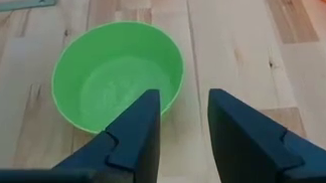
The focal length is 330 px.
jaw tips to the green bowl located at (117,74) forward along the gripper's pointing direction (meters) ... 0.215
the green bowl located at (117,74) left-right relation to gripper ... left
